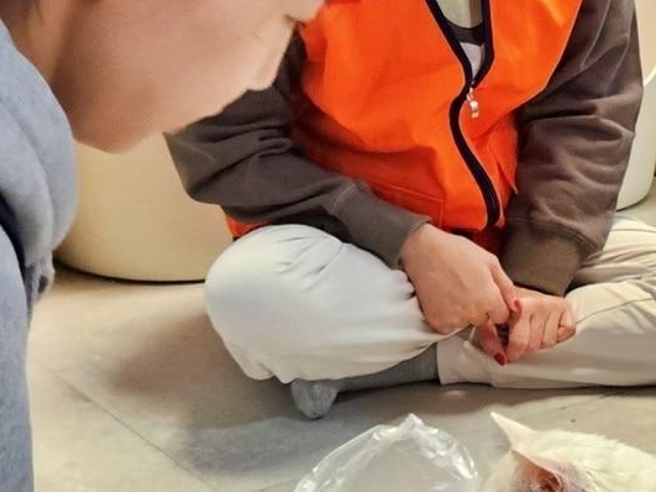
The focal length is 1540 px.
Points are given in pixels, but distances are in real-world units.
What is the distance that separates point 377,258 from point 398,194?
9 centimetres

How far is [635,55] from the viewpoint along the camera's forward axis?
6.57 feet

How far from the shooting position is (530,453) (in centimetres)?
114

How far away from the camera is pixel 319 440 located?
1.76m

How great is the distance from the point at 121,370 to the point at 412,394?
1.24 feet

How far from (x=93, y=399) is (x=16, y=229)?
1.25 m

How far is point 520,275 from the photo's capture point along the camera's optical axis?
6.22ft

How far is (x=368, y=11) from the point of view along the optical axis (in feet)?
5.81

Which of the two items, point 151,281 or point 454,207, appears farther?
point 151,281

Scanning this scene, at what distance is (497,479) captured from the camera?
1.18 meters

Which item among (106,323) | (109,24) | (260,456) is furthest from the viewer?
(106,323)

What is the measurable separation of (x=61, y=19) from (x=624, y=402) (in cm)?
128

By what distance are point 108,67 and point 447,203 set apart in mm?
1138

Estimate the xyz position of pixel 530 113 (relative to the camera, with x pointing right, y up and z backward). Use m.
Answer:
(0.25, 0.16, -1.95)

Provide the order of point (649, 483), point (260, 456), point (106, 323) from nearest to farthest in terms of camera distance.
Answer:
1. point (649, 483)
2. point (260, 456)
3. point (106, 323)

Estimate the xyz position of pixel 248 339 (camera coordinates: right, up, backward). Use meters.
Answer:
(-0.09, -0.11, -1.81)

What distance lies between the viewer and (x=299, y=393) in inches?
72.1

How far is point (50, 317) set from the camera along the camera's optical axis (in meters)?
2.18

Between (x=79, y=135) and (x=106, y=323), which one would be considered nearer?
(x=79, y=135)

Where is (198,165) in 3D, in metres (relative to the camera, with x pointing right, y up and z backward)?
(-0.16, 0.10, -1.86)

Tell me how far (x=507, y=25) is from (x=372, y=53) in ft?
0.54

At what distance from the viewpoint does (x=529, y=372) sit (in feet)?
6.21

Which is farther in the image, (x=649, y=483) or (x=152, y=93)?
(x=649, y=483)
